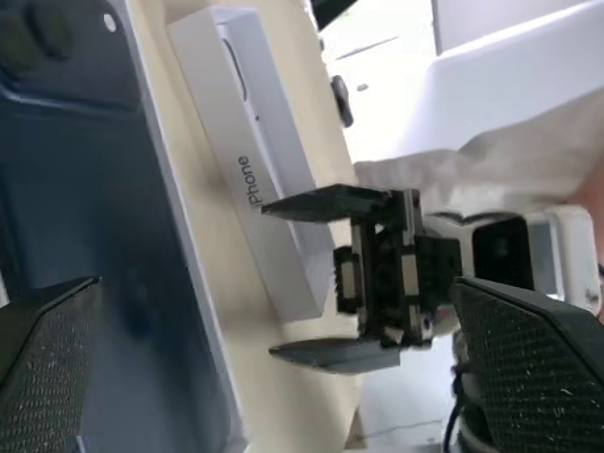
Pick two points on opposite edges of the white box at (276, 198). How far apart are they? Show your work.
True size ≈ 19.8 cm
Edges: (208, 9), (318, 315)
Apparent size = √((318 - 208)² + (315 - 9)²) = 325 px
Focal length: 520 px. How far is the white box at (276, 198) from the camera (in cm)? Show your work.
Depth = focal length · true size / apparent size = 520 · 19.8 / 325 = 31.7 cm
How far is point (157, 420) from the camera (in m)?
0.160
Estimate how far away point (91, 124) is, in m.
0.168
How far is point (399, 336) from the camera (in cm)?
24.4
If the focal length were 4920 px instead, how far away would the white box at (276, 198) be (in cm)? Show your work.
Depth = focal length · true size / apparent size = 4920 · 19.8 / 325 = 299.7 cm
